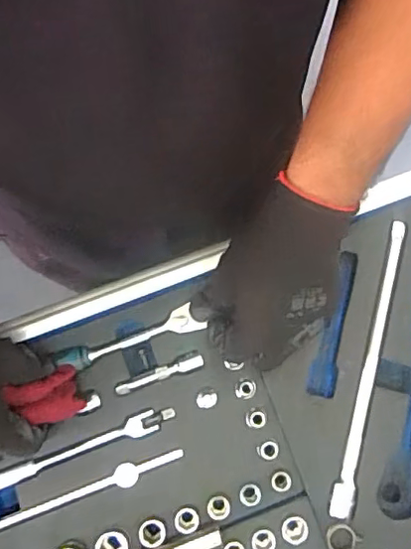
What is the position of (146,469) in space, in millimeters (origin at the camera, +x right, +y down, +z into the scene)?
(-45, 155, 454)

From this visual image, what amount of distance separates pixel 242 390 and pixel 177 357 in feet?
0.20

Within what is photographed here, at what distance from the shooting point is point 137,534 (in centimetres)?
44.1

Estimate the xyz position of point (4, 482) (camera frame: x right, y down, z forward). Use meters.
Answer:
(-0.157, 0.166, 0.461)

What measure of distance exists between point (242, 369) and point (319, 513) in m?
0.13

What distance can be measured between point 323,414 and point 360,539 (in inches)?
3.94

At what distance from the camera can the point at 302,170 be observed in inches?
14.50

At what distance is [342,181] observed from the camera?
14.21 inches

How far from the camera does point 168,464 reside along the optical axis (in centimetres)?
45.5

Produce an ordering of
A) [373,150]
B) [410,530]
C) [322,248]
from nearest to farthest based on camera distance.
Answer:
[373,150] → [322,248] → [410,530]

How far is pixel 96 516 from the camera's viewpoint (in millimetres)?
448

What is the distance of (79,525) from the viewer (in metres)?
0.45

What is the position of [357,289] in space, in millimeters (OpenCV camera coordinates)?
(131, 13, 474)

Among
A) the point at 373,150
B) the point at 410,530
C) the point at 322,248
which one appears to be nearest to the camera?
the point at 373,150

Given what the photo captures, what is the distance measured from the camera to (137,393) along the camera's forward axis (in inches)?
18.36

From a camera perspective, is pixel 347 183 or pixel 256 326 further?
pixel 256 326

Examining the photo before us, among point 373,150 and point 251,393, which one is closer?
point 373,150

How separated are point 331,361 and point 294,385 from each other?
0.122 ft

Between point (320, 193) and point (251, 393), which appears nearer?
point (320, 193)

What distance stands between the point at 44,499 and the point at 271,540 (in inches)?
7.16

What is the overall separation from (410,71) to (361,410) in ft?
0.87

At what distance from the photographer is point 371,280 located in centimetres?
47.4

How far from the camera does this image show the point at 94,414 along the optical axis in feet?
1.52
